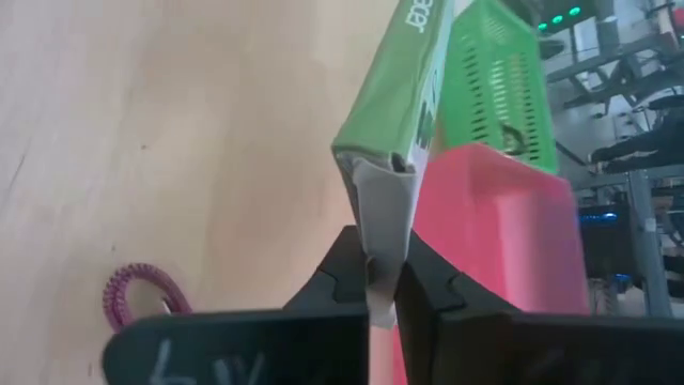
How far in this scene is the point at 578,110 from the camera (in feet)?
10.99

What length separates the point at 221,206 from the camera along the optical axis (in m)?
0.17

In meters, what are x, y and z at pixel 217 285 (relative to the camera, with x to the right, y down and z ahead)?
(-0.059, 0.045, 0.167)

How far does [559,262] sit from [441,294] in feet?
1.05

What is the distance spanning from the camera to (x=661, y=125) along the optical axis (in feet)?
9.13

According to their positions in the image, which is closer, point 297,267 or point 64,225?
point 64,225

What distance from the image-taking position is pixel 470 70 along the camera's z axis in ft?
0.97

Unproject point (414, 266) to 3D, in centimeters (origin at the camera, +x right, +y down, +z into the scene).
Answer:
(1.6, 1.7, 7.8)

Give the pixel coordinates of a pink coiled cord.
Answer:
(140,296)

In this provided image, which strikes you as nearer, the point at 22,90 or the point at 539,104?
the point at 22,90

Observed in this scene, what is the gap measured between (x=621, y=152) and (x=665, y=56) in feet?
2.48

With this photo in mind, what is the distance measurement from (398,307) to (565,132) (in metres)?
3.66

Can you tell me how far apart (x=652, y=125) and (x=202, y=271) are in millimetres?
3849

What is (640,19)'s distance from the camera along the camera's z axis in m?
2.53

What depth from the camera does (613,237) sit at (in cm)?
228.7

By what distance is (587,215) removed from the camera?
2443 mm

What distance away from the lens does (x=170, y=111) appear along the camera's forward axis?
0.17m

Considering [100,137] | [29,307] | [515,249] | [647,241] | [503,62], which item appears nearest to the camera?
[29,307]
